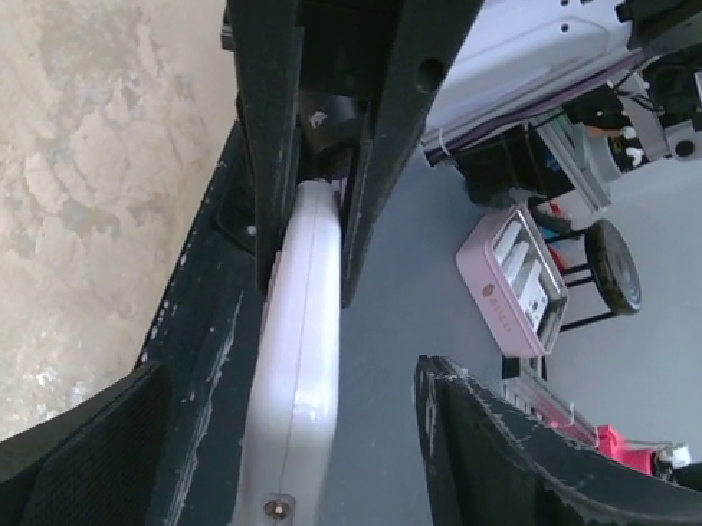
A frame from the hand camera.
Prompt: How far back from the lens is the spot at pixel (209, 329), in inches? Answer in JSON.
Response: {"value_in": 19.4}

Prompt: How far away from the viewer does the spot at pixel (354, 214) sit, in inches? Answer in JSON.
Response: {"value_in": 7.3}

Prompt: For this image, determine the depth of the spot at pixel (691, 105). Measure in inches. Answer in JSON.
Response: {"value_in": 31.9}

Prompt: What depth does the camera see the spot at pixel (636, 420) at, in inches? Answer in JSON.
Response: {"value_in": 104.4}

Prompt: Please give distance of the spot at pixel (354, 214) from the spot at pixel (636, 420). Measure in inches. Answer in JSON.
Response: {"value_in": 111.5}

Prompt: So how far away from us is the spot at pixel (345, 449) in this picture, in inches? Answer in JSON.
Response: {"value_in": 22.4}

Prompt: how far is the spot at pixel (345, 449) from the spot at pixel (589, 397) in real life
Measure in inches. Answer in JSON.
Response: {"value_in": 98.5}

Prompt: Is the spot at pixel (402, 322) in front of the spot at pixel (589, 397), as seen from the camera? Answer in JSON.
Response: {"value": true}

